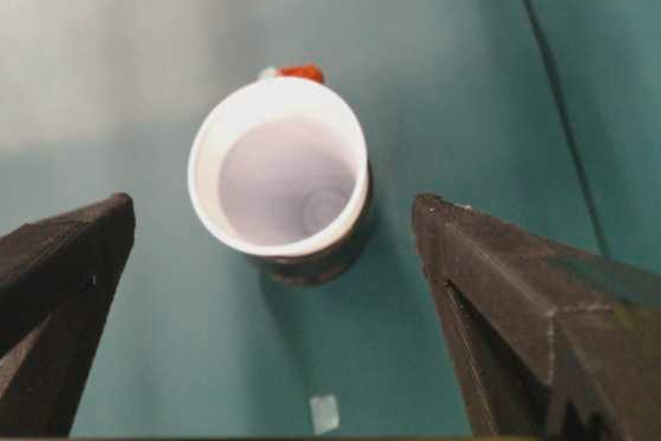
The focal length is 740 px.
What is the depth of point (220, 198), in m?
0.330
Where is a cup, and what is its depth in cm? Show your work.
Position in the image: (278, 180)
Edge pixels: (221, 100), (351, 255)
Span in pixels = √((351 - 221)² + (255 - 100)²) = 202 px
Physical span ≈ 9.6 cm
Depth = focal length · physical span / span in pixels = 740 · 9.6 / 202 = 35.2 cm
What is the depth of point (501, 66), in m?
0.412
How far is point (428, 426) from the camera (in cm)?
35.3
